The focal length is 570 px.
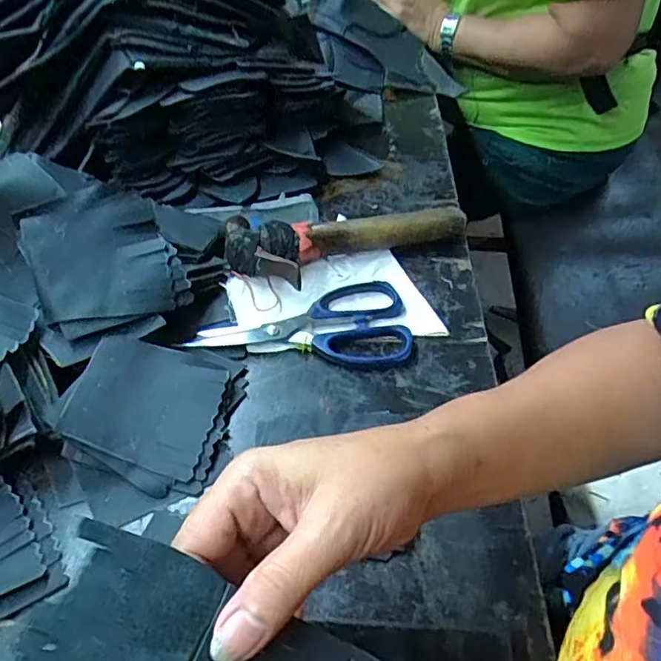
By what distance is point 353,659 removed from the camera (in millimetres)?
227

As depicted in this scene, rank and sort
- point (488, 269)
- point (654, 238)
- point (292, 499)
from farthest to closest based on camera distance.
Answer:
point (488, 269)
point (654, 238)
point (292, 499)

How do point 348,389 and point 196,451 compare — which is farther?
point 348,389

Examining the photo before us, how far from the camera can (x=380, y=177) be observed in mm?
615

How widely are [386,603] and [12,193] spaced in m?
0.38

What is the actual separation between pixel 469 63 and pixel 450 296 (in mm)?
509

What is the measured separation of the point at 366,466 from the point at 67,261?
294 mm

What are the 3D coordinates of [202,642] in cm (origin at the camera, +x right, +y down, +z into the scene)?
(-4.7, 11.4, 20.7)

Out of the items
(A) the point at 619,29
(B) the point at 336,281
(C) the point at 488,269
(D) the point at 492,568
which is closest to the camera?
(D) the point at 492,568

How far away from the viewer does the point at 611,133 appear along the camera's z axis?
0.84m

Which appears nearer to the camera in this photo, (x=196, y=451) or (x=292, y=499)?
(x=292, y=499)

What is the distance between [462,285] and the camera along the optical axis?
19.84 inches

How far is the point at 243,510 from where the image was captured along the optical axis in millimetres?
237

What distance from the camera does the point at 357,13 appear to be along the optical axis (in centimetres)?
74.8

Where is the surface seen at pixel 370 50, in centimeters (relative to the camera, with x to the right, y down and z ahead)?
(5.2, -36.7, 74.6)

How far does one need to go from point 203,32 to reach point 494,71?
0.45 m

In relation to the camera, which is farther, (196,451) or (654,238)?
(654,238)

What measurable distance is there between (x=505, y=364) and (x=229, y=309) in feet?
3.34

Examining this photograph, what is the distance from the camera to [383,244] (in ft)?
1.70

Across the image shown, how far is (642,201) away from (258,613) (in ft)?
3.03

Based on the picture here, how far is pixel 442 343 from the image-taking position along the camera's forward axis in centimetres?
46.2

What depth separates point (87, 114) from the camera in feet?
1.80

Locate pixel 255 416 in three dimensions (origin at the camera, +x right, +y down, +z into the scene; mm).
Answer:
(-56, 63, 421)
